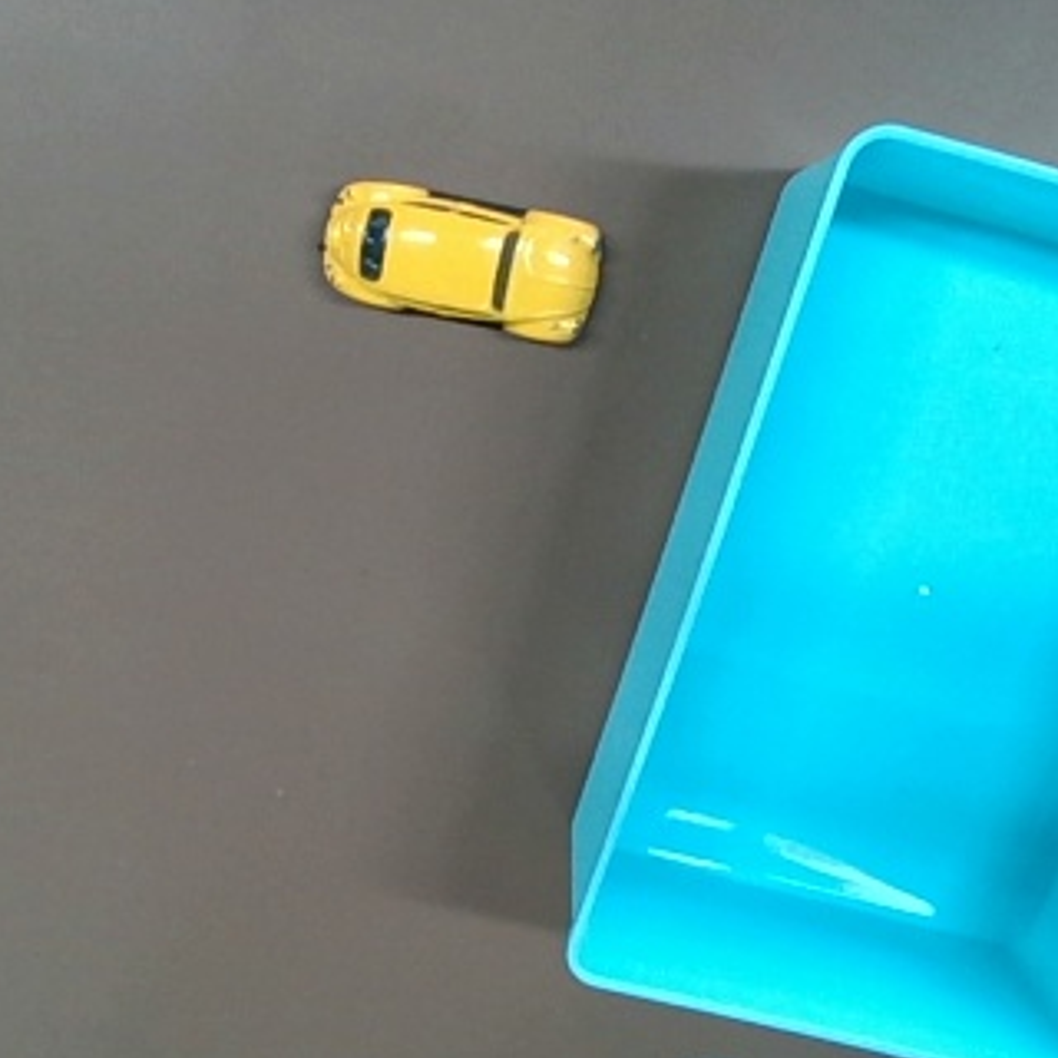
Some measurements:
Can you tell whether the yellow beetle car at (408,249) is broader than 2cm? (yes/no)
yes
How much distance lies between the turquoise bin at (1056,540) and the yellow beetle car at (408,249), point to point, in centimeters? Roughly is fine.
30cm
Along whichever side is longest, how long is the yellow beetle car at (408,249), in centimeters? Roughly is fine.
11cm
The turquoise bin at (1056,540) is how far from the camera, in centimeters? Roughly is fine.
54cm
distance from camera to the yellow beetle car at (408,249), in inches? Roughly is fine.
19in
